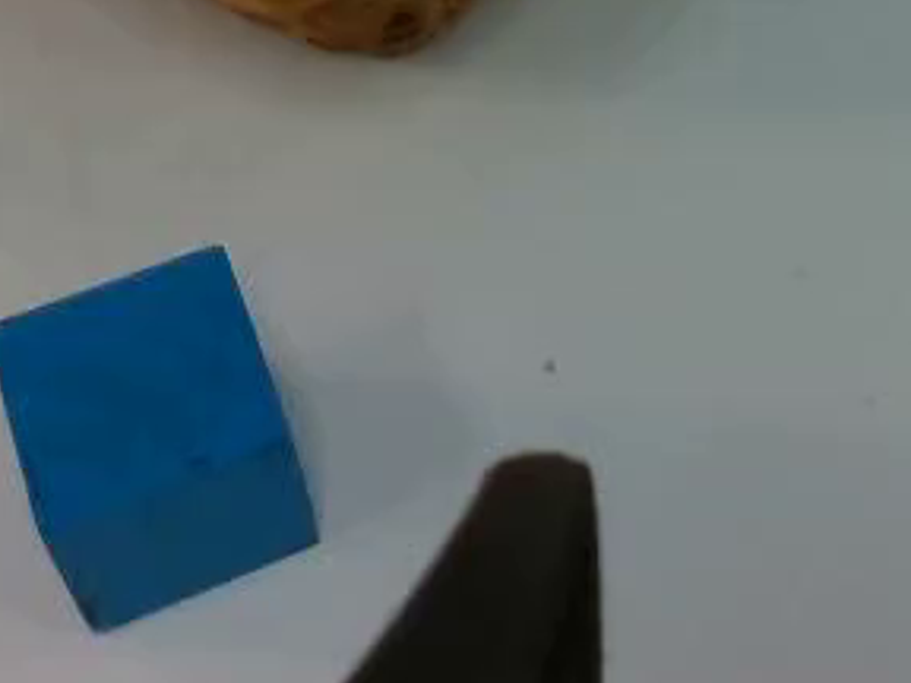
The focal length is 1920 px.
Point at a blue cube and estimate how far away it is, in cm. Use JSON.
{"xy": [153, 434], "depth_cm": 38.1}
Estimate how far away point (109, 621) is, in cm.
40.4
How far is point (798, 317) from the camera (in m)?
0.46
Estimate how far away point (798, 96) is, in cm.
49.7
